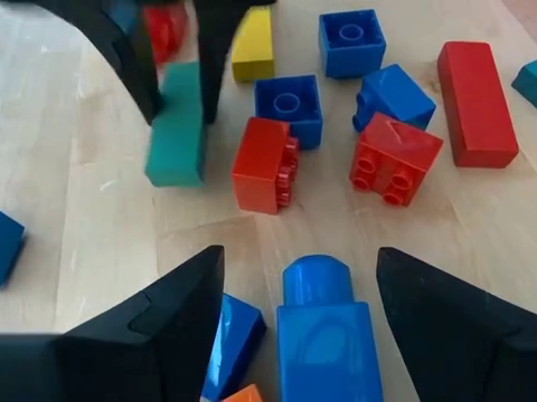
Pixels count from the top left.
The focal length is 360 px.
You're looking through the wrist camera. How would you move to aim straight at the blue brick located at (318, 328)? right 6 mm, down 24 mm
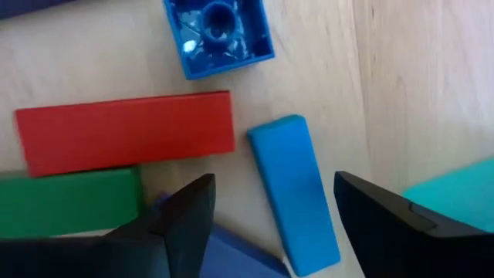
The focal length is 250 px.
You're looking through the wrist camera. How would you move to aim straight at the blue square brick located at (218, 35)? left 21 mm, up 59 mm
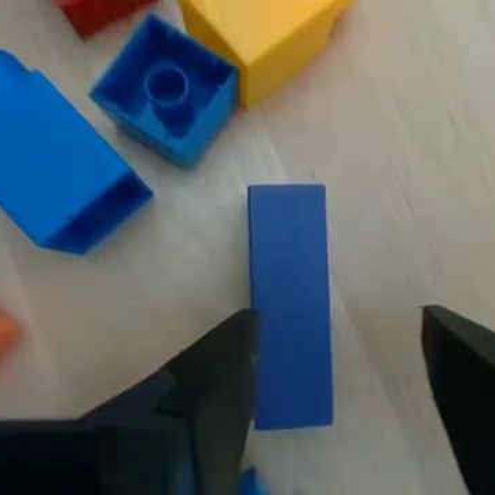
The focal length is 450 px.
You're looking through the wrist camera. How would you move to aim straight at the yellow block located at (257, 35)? left 21 mm, up 68 mm
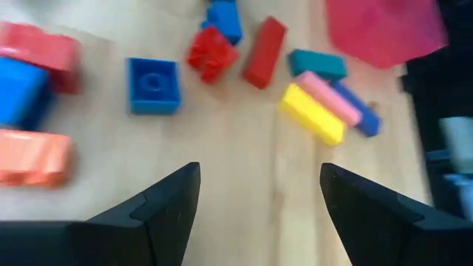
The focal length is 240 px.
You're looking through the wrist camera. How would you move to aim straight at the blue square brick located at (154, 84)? left 67 mm, up 33 mm
